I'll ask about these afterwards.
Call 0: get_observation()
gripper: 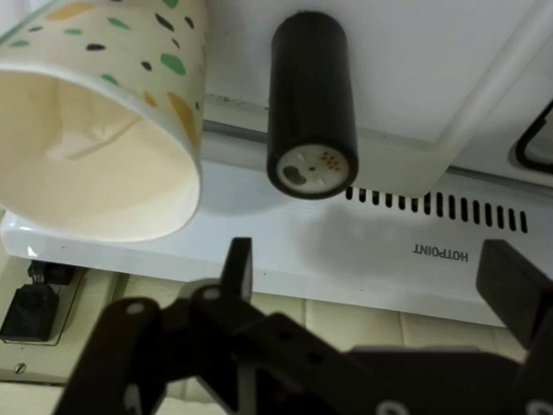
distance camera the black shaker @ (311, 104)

About 17.3 cm.

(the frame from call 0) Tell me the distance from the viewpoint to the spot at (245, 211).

About 29.9 cm.

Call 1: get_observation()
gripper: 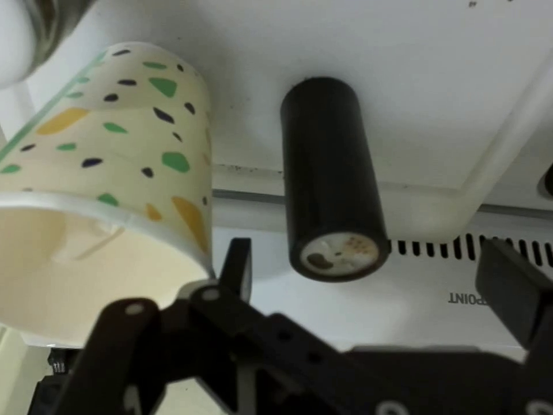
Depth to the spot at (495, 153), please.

About 24.1 cm.

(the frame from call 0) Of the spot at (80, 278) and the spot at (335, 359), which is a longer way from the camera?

The spot at (80, 278).

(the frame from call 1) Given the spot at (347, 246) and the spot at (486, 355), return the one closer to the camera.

The spot at (486, 355).

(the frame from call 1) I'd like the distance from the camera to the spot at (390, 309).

About 28.7 cm.

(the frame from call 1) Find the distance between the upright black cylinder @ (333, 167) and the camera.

About 16.7 cm.

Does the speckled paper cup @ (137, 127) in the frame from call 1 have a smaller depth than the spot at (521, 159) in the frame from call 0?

Yep.

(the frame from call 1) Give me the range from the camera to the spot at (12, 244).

About 16.0 cm.

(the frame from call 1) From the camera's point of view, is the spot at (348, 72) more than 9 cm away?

Yep.

